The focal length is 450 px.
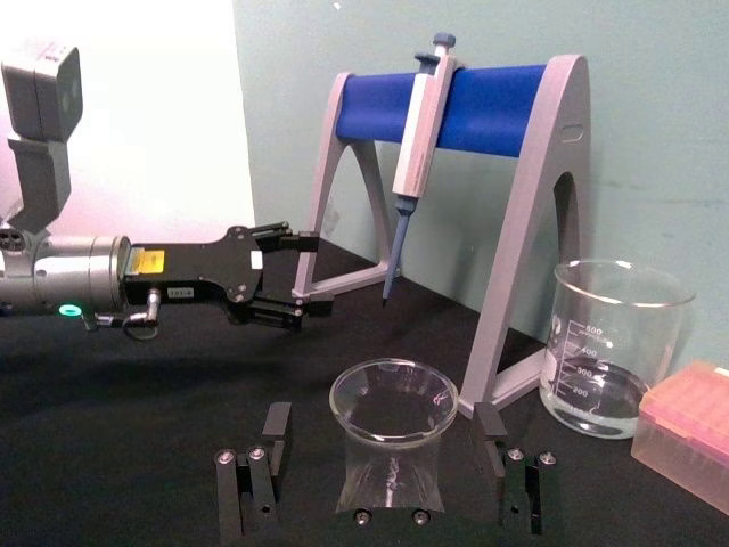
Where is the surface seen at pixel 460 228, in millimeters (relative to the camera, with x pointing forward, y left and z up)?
(547, -121, 55)

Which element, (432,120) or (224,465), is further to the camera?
(432,120)

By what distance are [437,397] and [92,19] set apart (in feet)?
3.199

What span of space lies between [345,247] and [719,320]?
533 millimetres

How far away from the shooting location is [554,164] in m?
0.319

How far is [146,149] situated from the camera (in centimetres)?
92.7

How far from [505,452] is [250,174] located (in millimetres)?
993

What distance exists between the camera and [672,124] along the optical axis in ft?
1.116

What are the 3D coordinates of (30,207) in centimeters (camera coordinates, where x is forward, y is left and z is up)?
(26.5, 19.8, 3.9)

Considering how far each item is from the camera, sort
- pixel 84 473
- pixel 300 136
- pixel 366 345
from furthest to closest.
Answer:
1. pixel 300 136
2. pixel 366 345
3. pixel 84 473

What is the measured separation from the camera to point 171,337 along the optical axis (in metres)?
0.486

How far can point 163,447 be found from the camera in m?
0.333

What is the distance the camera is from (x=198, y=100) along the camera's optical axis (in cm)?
93.6

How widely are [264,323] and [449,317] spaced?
272mm

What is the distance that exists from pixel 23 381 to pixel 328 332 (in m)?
0.292

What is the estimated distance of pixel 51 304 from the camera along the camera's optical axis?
299 mm

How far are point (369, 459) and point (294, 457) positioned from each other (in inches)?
7.71

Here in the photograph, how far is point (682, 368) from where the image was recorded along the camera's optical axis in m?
0.368

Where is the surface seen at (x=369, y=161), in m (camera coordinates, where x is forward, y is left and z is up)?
(0.566, -0.010, 0.142)

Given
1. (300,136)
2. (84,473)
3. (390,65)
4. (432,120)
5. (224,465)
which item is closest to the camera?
(224,465)

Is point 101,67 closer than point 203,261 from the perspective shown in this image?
No

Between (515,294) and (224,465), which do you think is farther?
(515,294)

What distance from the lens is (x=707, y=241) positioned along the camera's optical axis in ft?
1.111
